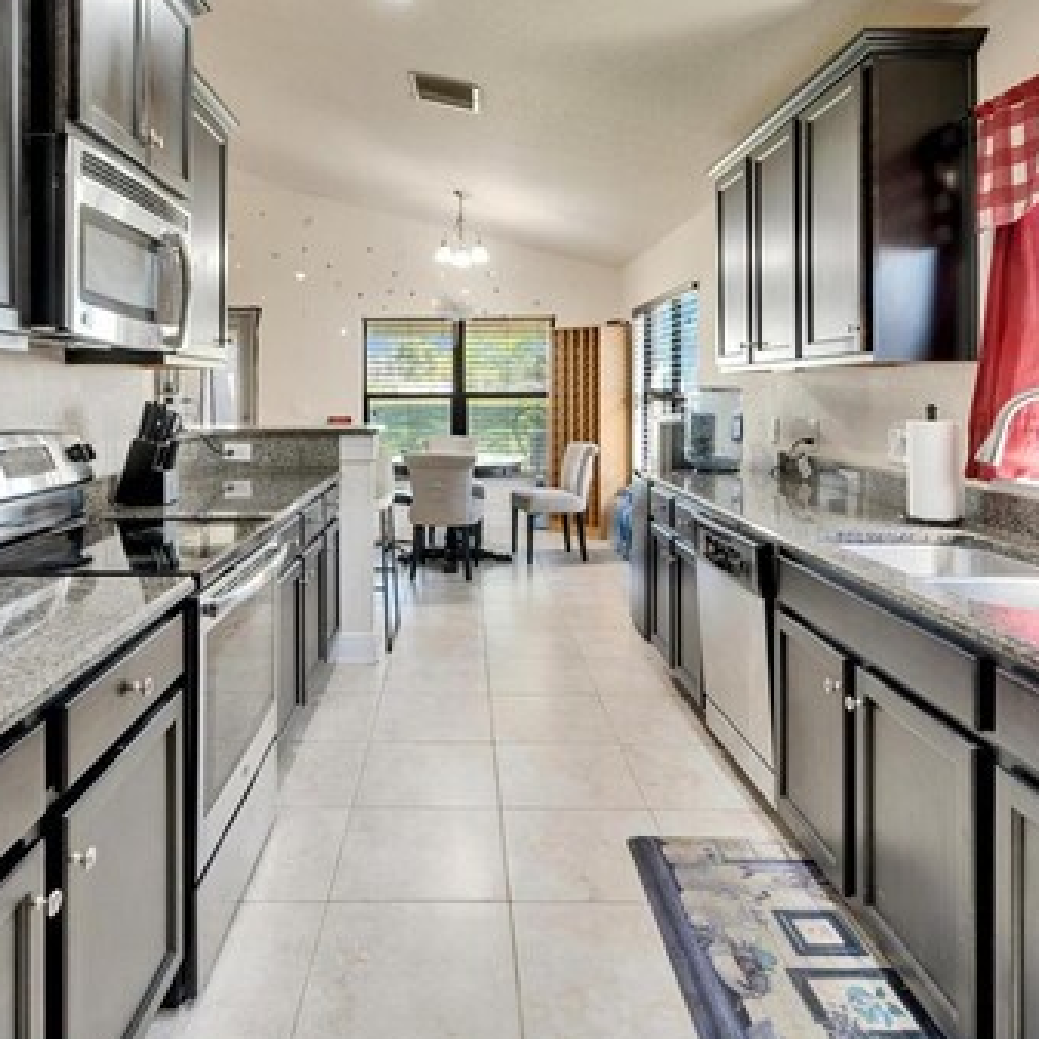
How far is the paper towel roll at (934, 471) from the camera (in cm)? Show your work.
Opposite edges: (934, 419), (934, 524)
Real size ≈ 30.3 cm
Apparent size = 524 - 419 = 105 px
Focal length ≈ 800 px
Depth = focal length × real size / apparent size = 800 × 30.3 / 105 = 230.9 cm
